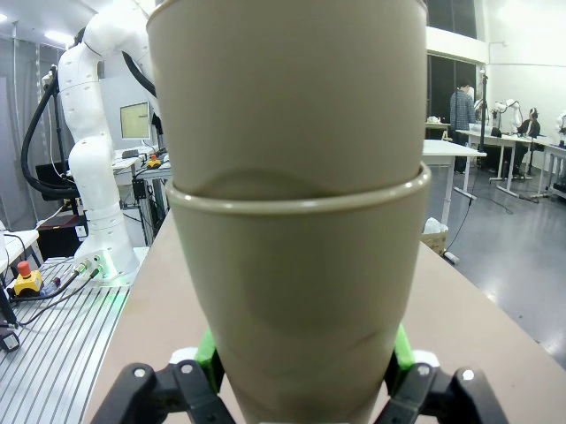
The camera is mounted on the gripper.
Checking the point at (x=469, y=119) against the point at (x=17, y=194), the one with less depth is the point at (x=17, y=194).
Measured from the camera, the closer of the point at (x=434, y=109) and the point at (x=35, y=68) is the point at (x=35, y=68).
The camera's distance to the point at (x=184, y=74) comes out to 6 cm.
